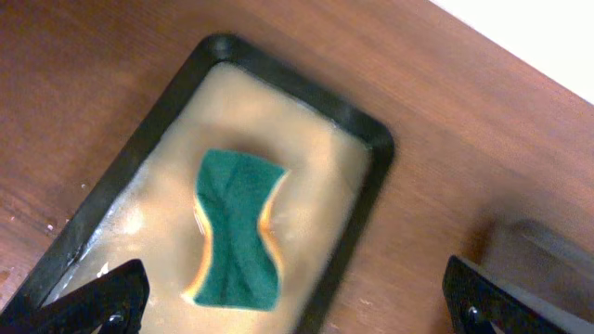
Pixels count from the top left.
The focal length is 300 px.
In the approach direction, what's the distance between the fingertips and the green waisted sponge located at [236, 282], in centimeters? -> Estimated 8.8 cm.
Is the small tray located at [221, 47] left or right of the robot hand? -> Left!
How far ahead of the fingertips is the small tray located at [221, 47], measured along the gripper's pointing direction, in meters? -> 0.214 m or so.
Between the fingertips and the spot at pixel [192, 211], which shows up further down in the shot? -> The fingertips are further down in the shot.
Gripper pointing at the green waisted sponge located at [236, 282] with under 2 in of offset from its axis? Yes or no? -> no
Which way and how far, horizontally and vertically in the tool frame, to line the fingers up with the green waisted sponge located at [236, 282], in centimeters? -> The gripper should go 4.3 cm left and 9.8 cm down.
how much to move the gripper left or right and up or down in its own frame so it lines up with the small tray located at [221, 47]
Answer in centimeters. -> Aligning the claw with the small tray located at [221, 47] in gripper coordinates takes 6.7 cm left and 5.1 cm up.
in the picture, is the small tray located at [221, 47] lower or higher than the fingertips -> The small tray located at [221, 47] is higher in the picture.
